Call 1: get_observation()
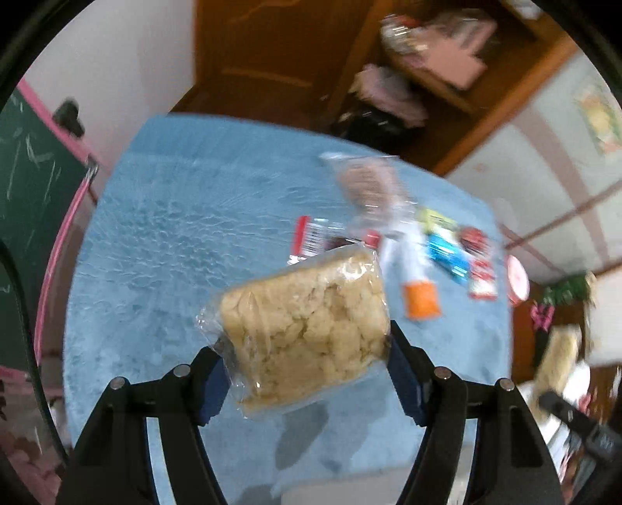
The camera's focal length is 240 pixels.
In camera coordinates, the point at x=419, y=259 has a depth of 0.260 m.
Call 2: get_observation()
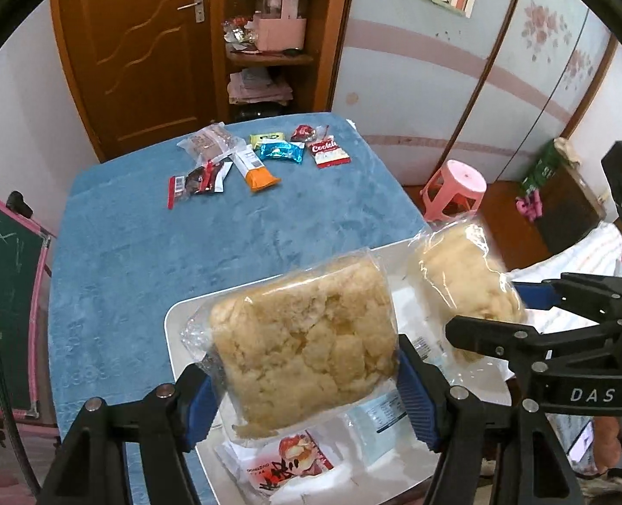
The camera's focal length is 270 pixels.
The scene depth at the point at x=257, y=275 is 0.346 m.
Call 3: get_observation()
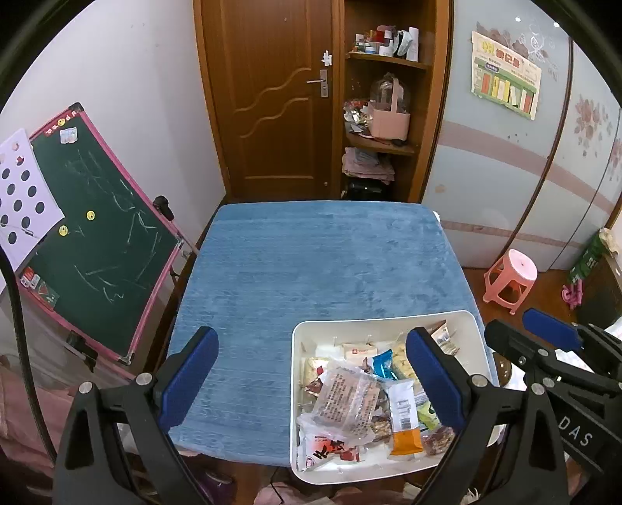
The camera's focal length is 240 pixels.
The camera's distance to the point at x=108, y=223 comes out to 0.515 m.
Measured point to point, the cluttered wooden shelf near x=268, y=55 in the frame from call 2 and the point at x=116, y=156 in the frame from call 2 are 1.233 m apart.
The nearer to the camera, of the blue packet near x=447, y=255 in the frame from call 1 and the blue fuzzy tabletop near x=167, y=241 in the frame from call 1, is the blue fuzzy tabletop.
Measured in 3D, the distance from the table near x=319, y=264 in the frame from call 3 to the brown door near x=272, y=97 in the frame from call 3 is 1.300 m.
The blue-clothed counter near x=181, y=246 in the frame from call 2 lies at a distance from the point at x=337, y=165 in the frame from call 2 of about 0.309 m.
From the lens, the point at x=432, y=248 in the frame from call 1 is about 0.282 m away.
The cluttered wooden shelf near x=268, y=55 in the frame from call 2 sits 0.768 m from the camera.
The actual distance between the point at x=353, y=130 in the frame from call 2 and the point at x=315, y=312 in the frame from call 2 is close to 0.571 m.
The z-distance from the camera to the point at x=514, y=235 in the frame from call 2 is 1.430 m.
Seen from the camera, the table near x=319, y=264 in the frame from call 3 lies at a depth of 0.536 m.
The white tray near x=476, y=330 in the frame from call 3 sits 0.322 m from the camera.
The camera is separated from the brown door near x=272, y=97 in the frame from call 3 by 1.245 m.
